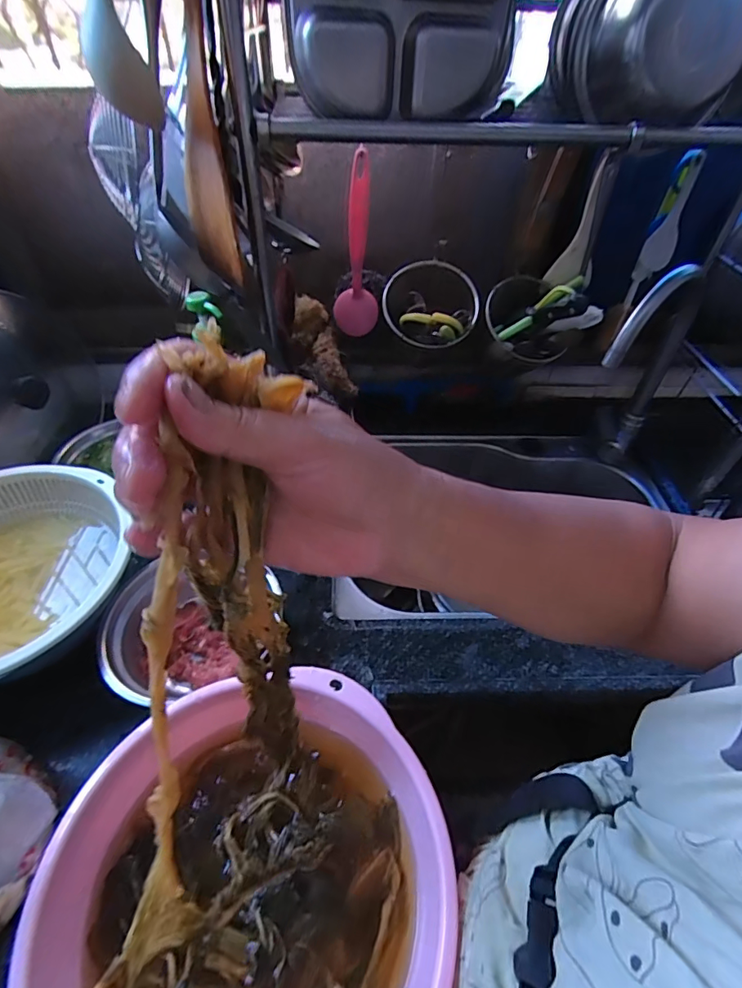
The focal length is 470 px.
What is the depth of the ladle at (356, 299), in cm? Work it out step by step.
Edges: (358, 146), (358, 338)
Real span ≈ 25.9 cm
Apparent span = 338 - 146 = 192 px
Distance from the camera = focal length × real span / apparent span = 470 × 25.9 / 192 = 63.4 cm
